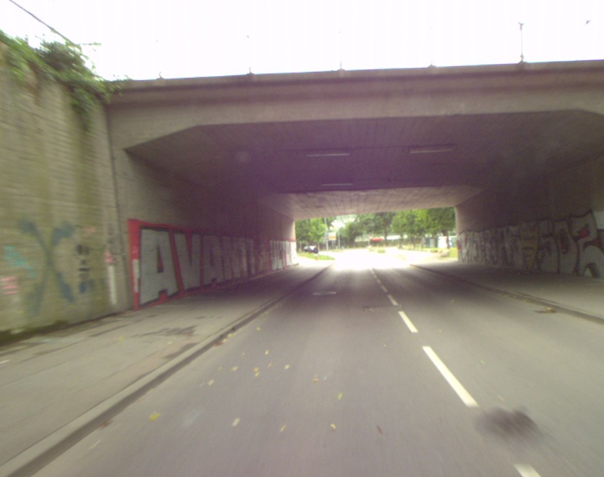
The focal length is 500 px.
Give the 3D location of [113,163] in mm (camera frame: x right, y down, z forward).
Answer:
(-4903, -1935, 13543)

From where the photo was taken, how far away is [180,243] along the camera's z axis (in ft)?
56.9

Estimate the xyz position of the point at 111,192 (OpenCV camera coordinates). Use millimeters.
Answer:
(-4886, -1180, 13368)

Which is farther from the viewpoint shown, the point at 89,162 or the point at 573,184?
the point at 573,184

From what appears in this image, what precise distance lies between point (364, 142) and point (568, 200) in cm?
896

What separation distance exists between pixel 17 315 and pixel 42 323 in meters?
0.73

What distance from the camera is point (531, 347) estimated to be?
7.96 meters

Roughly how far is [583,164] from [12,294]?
17.3 meters

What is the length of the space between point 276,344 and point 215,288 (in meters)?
12.1

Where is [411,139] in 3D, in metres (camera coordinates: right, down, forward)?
(3.36, -2.98, 15.20)

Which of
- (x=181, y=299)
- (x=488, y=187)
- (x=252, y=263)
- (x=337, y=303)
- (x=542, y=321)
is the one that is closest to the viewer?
(x=542, y=321)

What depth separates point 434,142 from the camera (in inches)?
617

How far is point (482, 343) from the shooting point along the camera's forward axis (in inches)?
334

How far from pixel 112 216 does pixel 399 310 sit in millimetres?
7901

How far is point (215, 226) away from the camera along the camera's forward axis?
2165 centimetres

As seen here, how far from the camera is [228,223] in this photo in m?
23.9

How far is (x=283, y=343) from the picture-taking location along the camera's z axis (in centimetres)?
932

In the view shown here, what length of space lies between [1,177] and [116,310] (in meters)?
4.59

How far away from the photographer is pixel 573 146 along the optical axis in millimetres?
15852

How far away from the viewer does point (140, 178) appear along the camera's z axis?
47.7ft

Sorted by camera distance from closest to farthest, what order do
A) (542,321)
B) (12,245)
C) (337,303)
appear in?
(12,245) < (542,321) < (337,303)

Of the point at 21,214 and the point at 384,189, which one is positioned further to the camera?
the point at 384,189

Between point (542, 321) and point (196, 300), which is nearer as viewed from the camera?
point (542, 321)
